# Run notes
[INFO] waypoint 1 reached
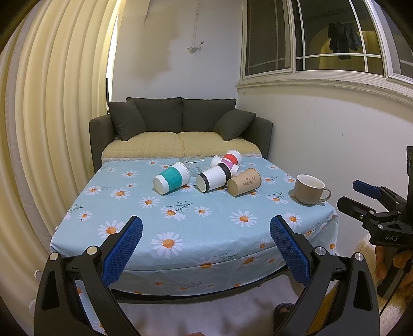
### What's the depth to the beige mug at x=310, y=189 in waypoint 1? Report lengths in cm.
Approximately 39.3 cm.

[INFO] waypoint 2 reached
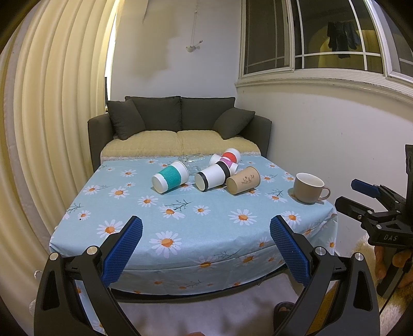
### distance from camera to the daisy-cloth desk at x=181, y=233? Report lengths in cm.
Roughly 30.9 cm.

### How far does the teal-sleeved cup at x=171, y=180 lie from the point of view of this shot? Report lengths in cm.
43.2 cm.

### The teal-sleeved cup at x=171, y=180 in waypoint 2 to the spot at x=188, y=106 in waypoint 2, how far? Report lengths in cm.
Approximately 120.2 cm.

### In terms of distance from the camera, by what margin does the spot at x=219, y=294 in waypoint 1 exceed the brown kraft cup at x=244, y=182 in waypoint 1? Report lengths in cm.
It's 7.3 cm deeper.

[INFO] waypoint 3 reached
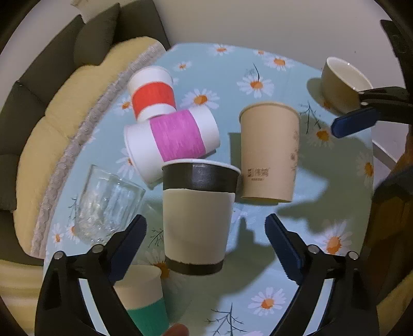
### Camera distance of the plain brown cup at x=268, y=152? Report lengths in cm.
About 12.8 cm.

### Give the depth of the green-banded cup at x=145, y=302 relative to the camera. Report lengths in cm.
Somewhere near 10.0 cm.

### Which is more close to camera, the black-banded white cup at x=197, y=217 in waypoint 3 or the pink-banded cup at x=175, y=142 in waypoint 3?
The black-banded white cup is closest.

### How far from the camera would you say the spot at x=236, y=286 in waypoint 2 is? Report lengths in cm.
About 42.2 cm.

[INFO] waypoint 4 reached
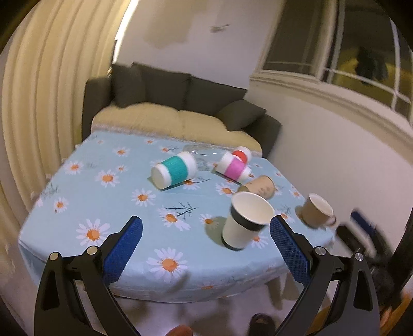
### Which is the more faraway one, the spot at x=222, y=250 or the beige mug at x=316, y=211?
The beige mug at x=316, y=211.

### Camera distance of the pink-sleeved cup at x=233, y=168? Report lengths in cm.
Looks like 45.8 cm.

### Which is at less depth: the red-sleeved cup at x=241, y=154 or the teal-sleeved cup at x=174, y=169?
The teal-sleeved cup sits closer.

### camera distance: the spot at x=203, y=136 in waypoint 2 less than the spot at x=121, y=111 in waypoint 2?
Nope

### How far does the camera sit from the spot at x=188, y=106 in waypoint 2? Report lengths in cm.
Somewhere near 143.3 cm.

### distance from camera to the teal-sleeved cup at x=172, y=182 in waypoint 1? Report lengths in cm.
I'd estimate 43.4 cm.

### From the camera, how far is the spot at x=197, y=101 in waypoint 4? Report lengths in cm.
It's roughly 131.9 cm from the lens.

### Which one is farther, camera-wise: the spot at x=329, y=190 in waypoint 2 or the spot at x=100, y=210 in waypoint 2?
The spot at x=329, y=190 in waypoint 2 is farther.

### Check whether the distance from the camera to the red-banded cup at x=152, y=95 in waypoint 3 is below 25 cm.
Yep

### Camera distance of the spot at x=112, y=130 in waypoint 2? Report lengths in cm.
Somewhere near 102.7 cm.

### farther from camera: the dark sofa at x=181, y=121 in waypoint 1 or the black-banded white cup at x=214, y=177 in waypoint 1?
The dark sofa is the farther one.

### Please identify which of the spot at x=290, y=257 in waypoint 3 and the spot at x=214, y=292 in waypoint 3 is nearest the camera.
The nearer one is the spot at x=290, y=257 in waypoint 3.

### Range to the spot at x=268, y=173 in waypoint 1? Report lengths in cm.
Its depth is about 63.6 cm.

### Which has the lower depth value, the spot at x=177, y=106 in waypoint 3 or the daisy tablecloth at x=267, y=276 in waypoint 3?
That's the daisy tablecloth at x=267, y=276 in waypoint 3.

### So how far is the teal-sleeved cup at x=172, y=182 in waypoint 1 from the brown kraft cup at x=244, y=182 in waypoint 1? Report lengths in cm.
I get 20.4 cm.

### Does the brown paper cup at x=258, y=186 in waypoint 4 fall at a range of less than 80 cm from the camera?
Yep

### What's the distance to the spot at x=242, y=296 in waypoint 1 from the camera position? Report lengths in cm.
50.8 cm from the camera.

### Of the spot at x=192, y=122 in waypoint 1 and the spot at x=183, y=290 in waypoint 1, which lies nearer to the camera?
It's the spot at x=183, y=290 in waypoint 1.

